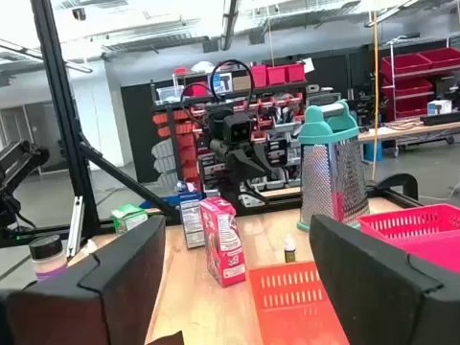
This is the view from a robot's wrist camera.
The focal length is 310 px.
<question>How far forward until the jaws are level with the orange tray @ (295, 311)? Use mm.</question>
<answer>204 mm</answer>
<question>From the wrist cam's point of view, where is the orange tray @ (295, 311) relative to the gripper's aim, horizontally and vertically? Use mm.</question>
<answer>right: 99 mm and down: 241 mm</answer>
<question>In this image, how far are the gripper's fingertips from the red-lidded box @ (222, 241)? Use mm.</question>
<answer>355 mm</answer>
